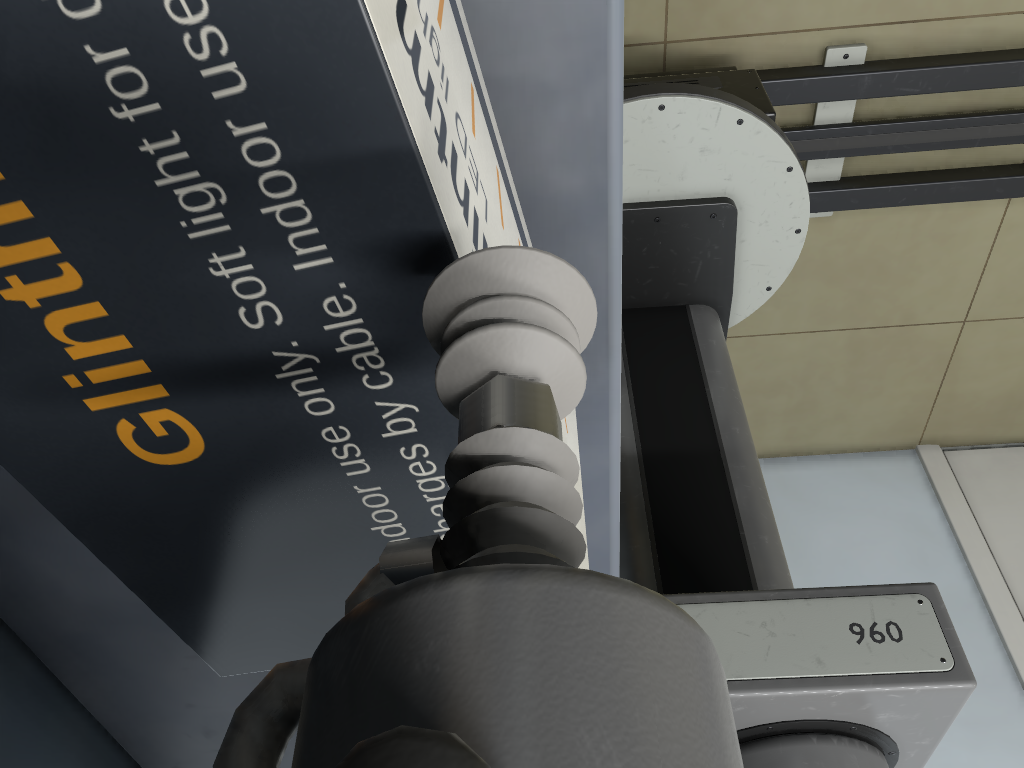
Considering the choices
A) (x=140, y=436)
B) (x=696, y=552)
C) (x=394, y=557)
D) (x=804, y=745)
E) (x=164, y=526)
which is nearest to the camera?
(x=394, y=557)

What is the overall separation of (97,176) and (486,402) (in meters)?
0.08

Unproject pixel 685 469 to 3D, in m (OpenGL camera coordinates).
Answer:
(0.215, -0.106, -1.081)

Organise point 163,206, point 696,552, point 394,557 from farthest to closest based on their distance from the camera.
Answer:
point 696,552, point 163,206, point 394,557

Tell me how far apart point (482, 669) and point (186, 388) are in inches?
4.76

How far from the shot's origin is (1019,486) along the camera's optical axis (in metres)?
1.85

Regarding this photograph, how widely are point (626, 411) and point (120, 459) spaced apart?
1.00 metres

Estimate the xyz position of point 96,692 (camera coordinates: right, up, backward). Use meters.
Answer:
(-0.213, -0.158, -0.447)

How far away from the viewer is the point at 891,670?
1.889 ft

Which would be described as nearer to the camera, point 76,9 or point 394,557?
point 394,557

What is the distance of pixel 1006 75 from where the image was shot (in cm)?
129.3

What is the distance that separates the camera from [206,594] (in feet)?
0.72

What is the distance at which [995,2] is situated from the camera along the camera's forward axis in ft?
4.13

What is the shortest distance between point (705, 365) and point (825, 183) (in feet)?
1.51

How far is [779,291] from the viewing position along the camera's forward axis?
162.7 centimetres

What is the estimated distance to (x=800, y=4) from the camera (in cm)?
125.7

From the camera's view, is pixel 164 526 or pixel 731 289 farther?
pixel 731 289

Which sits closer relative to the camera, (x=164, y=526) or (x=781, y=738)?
(x=164, y=526)

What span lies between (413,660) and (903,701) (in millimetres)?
609

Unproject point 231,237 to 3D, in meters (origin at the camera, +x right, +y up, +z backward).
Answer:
(-0.046, 0.024, -0.143)

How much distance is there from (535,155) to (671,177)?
982 mm

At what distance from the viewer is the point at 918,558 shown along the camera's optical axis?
1.75m

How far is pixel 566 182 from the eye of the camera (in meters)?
0.24
